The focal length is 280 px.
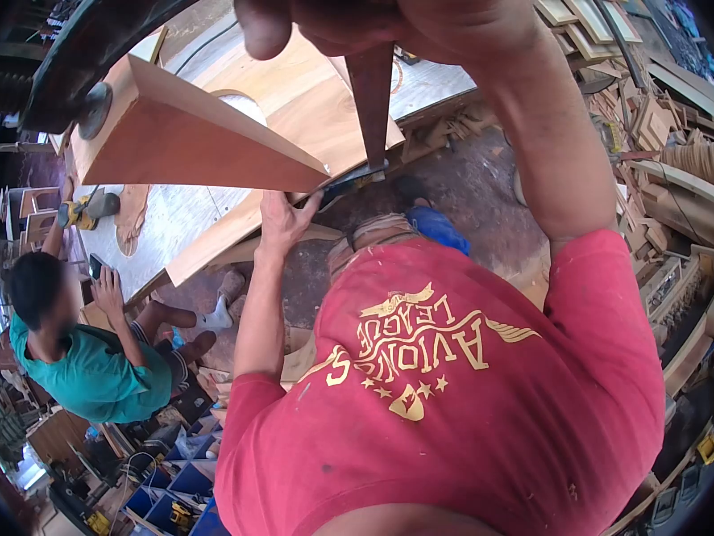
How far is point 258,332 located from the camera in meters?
0.402

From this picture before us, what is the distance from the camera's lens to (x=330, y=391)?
225 millimetres

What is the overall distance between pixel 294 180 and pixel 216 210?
0.937 ft

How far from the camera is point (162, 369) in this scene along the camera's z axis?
80.1cm

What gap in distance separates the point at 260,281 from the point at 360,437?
0.312 meters

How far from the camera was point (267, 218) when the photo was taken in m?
0.405

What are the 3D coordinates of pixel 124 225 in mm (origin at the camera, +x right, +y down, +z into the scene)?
(-610, -108, 525)

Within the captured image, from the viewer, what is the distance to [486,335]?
213 mm

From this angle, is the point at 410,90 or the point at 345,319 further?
the point at 410,90

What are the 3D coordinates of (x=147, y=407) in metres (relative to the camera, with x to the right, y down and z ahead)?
(-0.819, 0.555, 0.737)

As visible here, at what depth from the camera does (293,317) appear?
4.812ft

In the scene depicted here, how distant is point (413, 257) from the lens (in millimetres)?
392

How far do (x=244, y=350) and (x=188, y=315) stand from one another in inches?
41.57

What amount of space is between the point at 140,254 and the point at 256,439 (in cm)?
60.7

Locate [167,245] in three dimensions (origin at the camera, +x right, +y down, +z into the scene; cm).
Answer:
(-44.0, -5.2, 53.0)

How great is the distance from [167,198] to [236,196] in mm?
200

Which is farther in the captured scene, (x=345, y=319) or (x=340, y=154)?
(x=340, y=154)

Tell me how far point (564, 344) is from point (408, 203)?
1.148m

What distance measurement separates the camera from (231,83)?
1.337 feet

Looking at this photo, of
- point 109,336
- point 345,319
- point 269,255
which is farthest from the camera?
point 109,336

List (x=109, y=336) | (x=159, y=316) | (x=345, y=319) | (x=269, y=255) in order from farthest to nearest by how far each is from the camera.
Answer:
(x=159, y=316)
(x=109, y=336)
(x=269, y=255)
(x=345, y=319)

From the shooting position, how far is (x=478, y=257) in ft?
4.216
